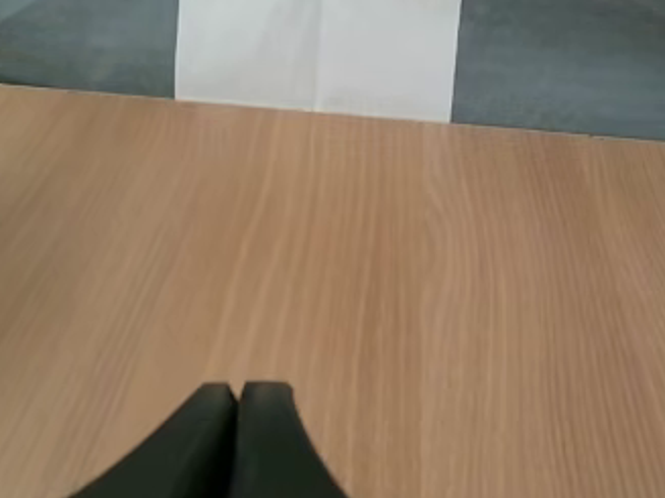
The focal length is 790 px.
Straight-line distance, the spot at (354, 413) to the spot at (206, 9) (cm)? Leave out the unit.
Answer: 25.8
What's the distance to the spot at (354, 413) from the camera position (cm)? Leave out the unit.
Answer: 27.8
How far away does the spot at (206, 9) sit from the point where this was shot (cm)? Leave out the unit.
Answer: 43.3
Estimate the camera's range to the spot at (320, 267). Give it in cm. Leave out the unit.
Answer: 33.9
Say which is nearer to the lens: the spot at (661, 324) or the spot at (505, 39).
Answer: spot at (661, 324)
At what distance from the camera does the spot at (72, 407) appear (cm)? Leave out the unit.
Answer: 27.5
What's the z-distance of the spot at (47, 397) from the camera (cm)? Leave out the unit.
Answer: 27.7
The spot at (661, 324) from the spot at (320, 267), distance (cm)? Leave out the unit.
Answer: 14.1
